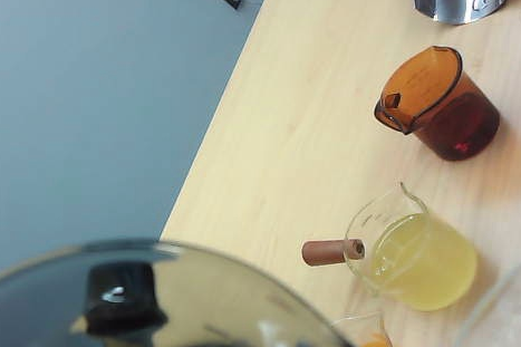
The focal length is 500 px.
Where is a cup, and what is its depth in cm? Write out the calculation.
Position in the image: (430, 87)
Opposite edges: (394, 72), (496, 131)
Size in the image = √((496 - 394)² + (131 - 72)²) = 118 px
True size ≈ 7.9 cm
Depth = focal length · true size / size in the image = 500 · 7.9 / 118 = 33.5 cm
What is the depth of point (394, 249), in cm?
33.7
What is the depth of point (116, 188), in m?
1.77
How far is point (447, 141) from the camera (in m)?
0.35
